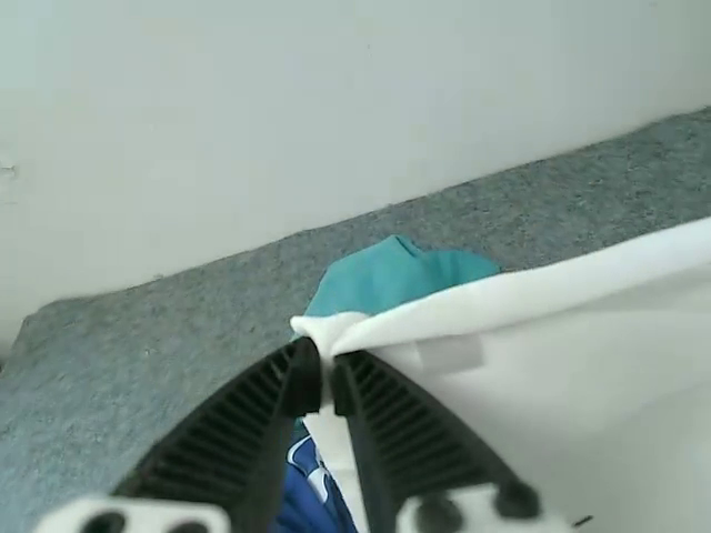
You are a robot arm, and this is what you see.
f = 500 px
> how far away is the point at (128,142) from the camera in this shot
[A] 49.9 cm
[B] 94.9 cm
A
> Guess how far the point at (69,177) is from the lens.
[A] 51.7 cm
[B] 102.2 cm
A
> What's nearer the camera in this picture, the point at (199,252) or the point at (277,435)?
[A] the point at (277,435)
[B] the point at (199,252)
A
> Give the depth of the point at (491,161) relative to the camera.
[A] 24.5 cm
[B] 55.6 cm
[C] 36.9 cm
B
> I need the actual distance from the point at (491,161) to the point at (69,177), not the on-screen one.
[A] 44.7 cm
[B] 21.1 cm
[C] 4.7 cm
[D] 10.0 cm
A
> I'm wondering how far the point at (583,182) is from the point at (277,435).
[A] 156.5 cm
[B] 88.3 cm
[C] 49.8 cm
C
